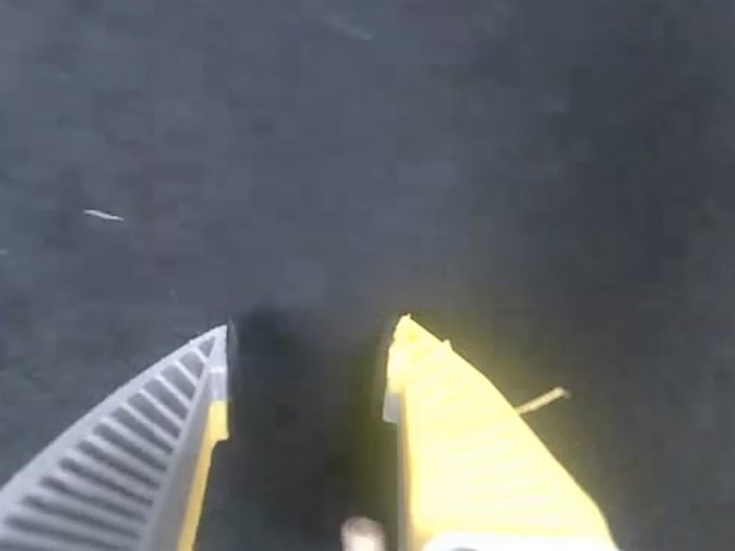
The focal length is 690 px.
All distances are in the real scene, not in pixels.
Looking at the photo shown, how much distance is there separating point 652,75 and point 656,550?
0.098 m

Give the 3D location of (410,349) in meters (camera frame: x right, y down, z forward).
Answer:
(0.007, 0.012, 0.119)

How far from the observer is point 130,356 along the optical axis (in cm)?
12.1

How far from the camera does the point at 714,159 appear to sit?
5.09 inches

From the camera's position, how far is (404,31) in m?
0.112

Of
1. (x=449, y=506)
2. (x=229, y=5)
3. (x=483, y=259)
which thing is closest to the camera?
(x=449, y=506)

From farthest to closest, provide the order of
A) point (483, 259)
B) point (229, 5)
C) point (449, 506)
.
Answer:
point (483, 259), point (229, 5), point (449, 506)

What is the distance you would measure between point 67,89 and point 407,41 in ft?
0.181

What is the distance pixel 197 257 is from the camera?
0.118m

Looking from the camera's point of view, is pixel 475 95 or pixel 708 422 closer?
pixel 475 95

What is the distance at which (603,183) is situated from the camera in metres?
0.127

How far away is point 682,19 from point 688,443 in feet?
0.270

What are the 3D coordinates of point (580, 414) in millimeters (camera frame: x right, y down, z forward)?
(41, 27, 141)

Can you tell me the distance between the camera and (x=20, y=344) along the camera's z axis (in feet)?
0.383

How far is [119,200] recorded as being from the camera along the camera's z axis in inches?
4.42

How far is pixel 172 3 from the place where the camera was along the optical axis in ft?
0.342

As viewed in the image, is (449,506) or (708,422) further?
(708,422)

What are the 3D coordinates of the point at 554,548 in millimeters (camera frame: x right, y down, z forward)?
(20, 30, 80)

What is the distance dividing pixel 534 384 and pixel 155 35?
9.3cm

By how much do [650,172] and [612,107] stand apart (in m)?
0.014

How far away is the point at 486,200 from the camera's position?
0.406ft

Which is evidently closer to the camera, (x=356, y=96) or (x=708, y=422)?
(x=356, y=96)
